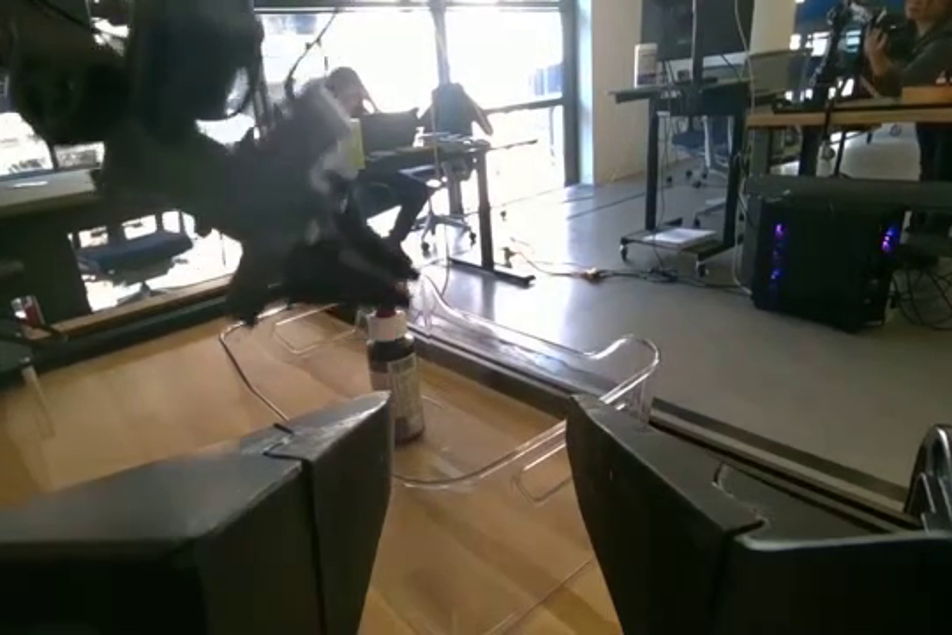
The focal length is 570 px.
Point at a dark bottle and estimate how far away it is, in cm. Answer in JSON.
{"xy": [394, 364], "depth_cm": 40.7}
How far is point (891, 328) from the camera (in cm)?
230.2
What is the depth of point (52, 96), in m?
0.332
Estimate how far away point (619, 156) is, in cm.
513.5
